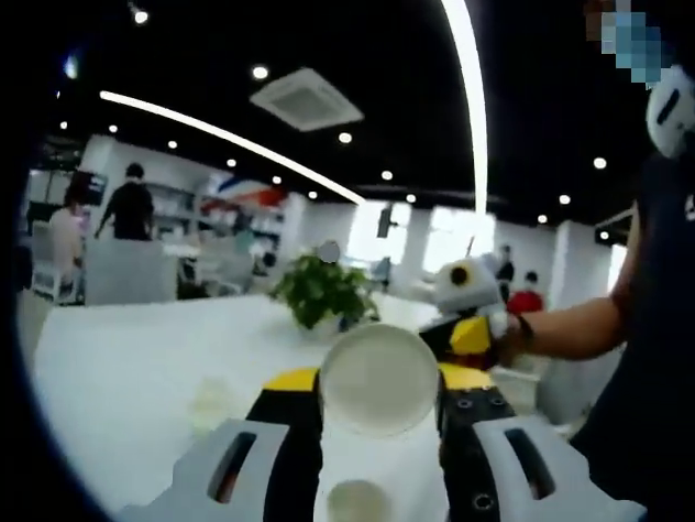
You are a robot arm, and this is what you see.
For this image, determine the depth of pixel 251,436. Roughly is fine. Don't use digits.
Six centimetres
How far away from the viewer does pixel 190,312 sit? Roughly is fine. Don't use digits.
Eighty-two centimetres
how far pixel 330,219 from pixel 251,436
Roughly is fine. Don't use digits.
Six hundred eighty centimetres
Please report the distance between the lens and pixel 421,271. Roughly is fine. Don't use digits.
Five hundred forty-four centimetres
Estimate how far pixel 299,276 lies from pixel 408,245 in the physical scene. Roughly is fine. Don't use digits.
Five hundred sixteen centimetres
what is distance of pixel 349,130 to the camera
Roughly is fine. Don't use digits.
Three hundred twenty-one centimetres
